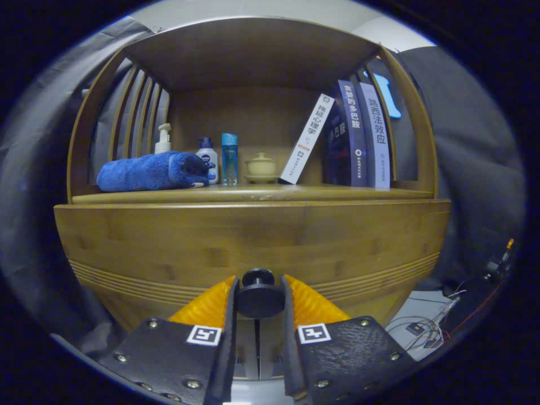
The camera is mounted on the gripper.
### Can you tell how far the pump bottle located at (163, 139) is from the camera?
~38.7 cm

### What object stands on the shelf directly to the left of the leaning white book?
It is a small pale yellow-green pot with a lid.

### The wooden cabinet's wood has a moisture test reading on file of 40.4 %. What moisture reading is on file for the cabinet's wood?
The moisture reading on file is 40.4 %.

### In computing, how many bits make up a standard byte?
Eight bits

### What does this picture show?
A gripper reaches toward the dark round knob of a wooden cabinet whose open shelf holds a rolled towel, bottles, a small lidded pot and some books.

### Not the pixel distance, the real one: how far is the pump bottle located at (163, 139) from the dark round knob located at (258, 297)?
~45.8 cm

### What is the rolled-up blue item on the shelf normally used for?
Drying things

